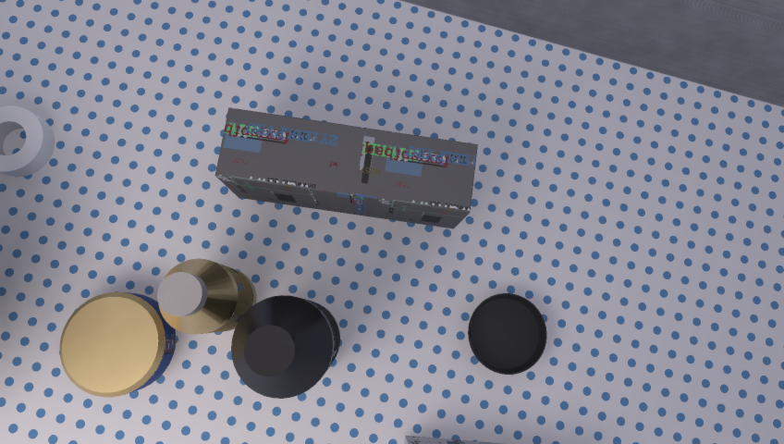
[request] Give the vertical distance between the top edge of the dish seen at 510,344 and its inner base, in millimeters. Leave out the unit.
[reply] 10
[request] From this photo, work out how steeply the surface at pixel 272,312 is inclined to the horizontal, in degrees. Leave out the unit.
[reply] 57
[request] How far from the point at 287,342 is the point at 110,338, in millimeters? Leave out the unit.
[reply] 209
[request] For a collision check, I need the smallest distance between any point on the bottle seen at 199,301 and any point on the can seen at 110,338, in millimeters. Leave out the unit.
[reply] 19
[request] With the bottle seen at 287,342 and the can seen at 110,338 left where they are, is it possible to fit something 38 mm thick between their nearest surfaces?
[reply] Yep.
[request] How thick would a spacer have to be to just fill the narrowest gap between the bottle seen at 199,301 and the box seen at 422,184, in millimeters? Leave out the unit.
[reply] 65
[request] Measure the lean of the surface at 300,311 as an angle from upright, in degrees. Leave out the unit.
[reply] 33
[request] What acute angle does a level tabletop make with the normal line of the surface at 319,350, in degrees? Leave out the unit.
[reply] 33
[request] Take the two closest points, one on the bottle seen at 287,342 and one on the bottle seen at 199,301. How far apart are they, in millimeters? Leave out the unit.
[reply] 15
